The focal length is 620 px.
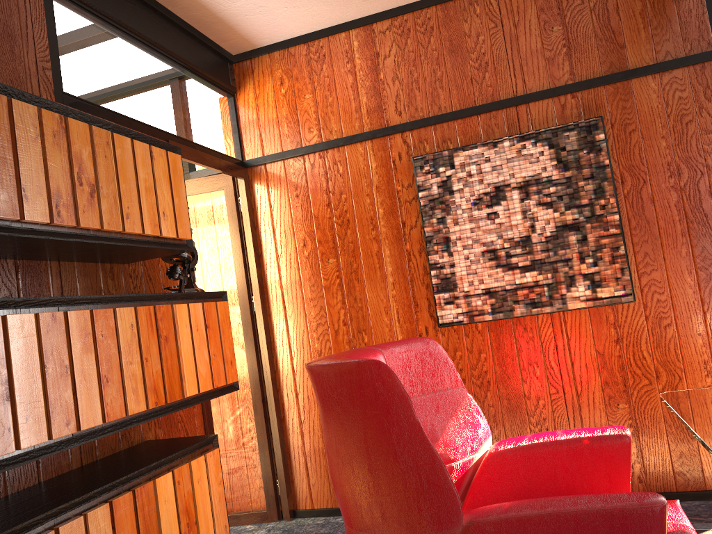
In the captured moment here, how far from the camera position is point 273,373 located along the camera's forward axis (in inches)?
132

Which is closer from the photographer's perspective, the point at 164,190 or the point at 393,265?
the point at 164,190

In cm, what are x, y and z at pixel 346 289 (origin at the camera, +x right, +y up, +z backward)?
(-5, -12, -327)

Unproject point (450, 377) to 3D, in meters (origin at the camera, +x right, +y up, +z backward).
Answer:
(0.26, -0.31, -1.72)

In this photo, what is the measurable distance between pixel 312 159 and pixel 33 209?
193 centimetres

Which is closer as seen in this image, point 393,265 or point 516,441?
point 516,441

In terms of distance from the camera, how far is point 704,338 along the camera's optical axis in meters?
2.76

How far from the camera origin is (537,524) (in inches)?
43.3

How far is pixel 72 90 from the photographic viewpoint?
2253 millimetres

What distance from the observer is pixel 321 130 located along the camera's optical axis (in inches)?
131

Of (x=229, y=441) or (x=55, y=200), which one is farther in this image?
(x=229, y=441)

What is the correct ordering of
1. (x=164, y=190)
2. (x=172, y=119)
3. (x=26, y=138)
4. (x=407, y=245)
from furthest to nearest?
(x=407, y=245) > (x=172, y=119) > (x=164, y=190) > (x=26, y=138)

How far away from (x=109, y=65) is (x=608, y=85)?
222 cm

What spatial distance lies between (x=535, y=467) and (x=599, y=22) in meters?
2.24

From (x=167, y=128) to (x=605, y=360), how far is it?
229cm

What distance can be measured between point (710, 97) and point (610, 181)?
22.1 inches

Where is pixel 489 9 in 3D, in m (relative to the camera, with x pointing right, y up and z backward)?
(0.66, 1.28, -3.07)

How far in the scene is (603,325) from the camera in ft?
9.46

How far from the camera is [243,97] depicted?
3.48m

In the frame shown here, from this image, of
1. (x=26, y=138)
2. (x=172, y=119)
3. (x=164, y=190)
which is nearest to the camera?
(x=26, y=138)

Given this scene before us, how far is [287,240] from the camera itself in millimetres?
3378

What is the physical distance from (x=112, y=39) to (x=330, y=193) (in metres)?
1.28

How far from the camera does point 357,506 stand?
1.32m
